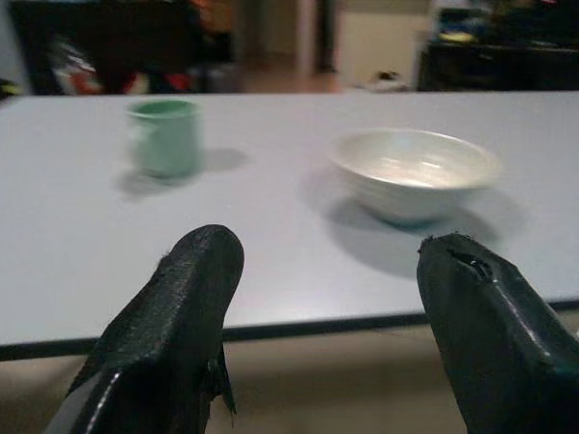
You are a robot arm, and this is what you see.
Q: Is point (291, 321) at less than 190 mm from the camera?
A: No
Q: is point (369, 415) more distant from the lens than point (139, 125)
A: Yes
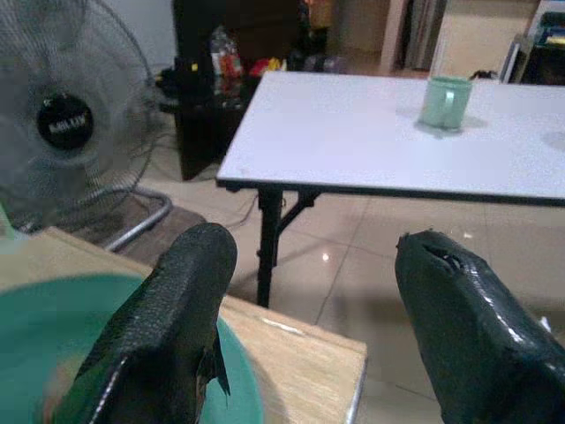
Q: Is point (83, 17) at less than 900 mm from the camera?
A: Yes
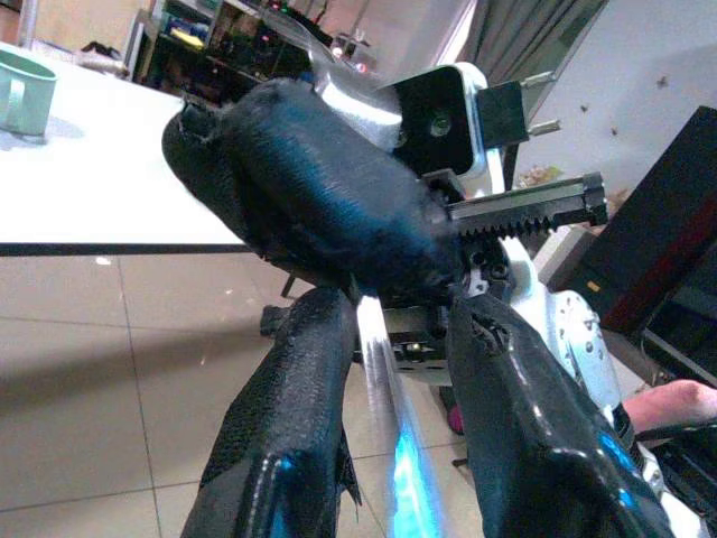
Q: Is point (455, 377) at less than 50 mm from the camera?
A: No
